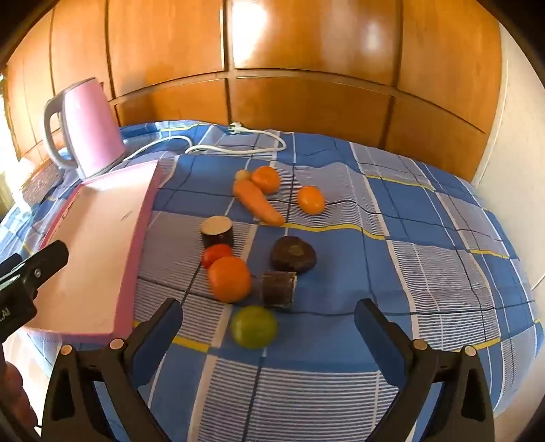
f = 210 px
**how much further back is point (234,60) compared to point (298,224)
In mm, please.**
Around 101 millimeters, I think.

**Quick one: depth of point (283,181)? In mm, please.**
Estimated at 310 millimeters.

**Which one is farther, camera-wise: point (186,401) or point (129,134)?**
Looks like point (129,134).

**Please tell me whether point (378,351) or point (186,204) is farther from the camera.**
Looks like point (186,204).

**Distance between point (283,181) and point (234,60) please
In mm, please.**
Around 339 millimeters.

